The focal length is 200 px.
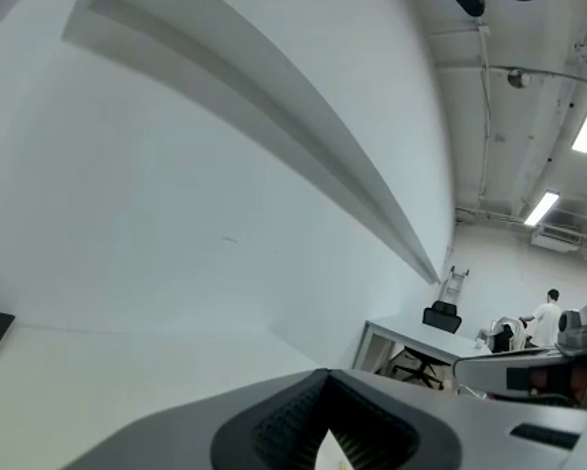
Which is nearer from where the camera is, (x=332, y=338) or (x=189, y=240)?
(x=189, y=240)

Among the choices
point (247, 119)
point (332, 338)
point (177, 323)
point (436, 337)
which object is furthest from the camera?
point (436, 337)

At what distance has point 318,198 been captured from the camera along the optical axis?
799mm

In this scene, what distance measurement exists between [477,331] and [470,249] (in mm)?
1855

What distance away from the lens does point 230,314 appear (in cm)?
59.4

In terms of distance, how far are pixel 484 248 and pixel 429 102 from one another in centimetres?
402.7

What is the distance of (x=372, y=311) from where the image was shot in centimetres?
138.6

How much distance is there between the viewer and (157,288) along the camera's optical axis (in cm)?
44.8

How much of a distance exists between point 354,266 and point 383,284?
554 mm

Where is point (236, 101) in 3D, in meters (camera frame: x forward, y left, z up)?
(0.521, 0.159, 0.360)

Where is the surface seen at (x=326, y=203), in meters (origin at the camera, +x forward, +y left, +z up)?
(0.840, -0.131, 0.130)

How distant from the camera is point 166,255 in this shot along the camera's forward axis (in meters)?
0.460

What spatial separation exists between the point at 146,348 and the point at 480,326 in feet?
16.901

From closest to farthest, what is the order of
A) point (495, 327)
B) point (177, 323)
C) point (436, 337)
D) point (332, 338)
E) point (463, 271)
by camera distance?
1. point (177, 323)
2. point (332, 338)
3. point (436, 337)
4. point (495, 327)
5. point (463, 271)

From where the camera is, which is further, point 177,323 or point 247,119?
point 247,119

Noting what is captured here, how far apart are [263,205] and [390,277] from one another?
1335 millimetres

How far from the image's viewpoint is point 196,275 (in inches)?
20.27

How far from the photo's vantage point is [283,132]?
64.4cm

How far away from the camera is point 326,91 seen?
0.520 meters

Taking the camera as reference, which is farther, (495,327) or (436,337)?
(495,327)

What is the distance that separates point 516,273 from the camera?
9.009 feet

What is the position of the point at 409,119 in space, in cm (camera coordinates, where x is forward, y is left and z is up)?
(99.1, -61.6, 67.6)

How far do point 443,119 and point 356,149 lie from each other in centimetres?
189.6
